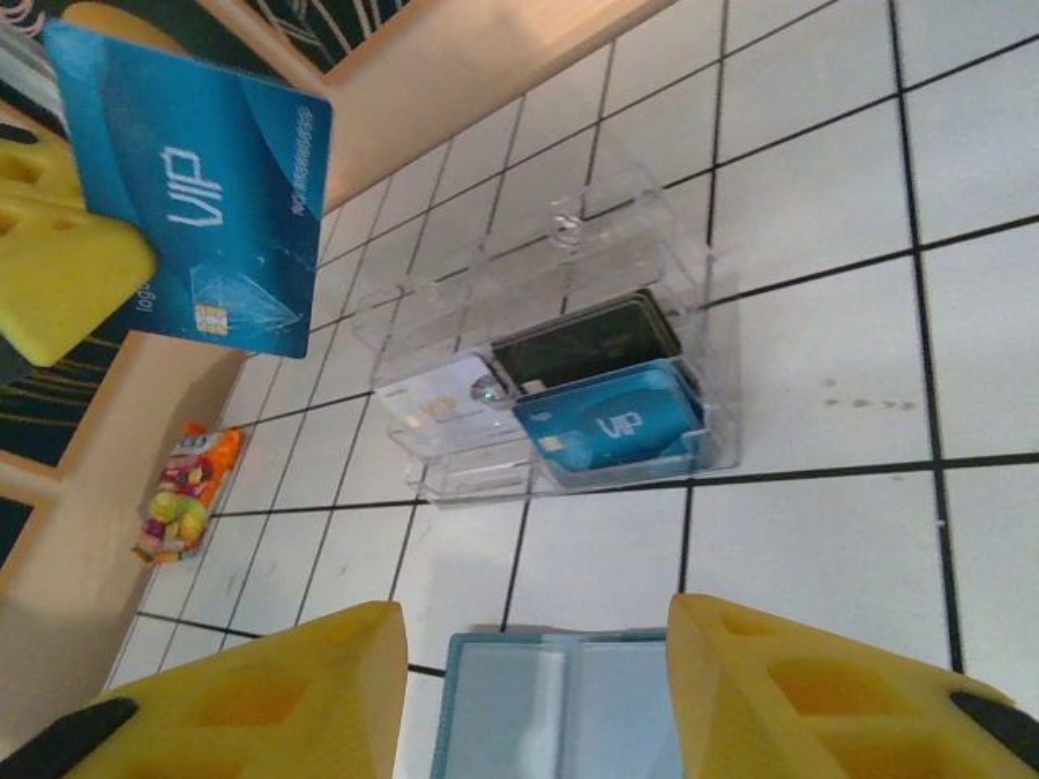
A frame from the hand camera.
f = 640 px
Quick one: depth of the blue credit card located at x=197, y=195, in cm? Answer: Estimated at 14.8 cm.
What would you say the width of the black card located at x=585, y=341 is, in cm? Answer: Around 3.2 cm, I'd say.
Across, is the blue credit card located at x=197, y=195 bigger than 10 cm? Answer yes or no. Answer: No.
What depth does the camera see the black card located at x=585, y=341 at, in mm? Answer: Approximately 291 mm.
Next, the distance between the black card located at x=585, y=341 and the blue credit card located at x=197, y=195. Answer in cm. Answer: Estimated: 17.9 cm.
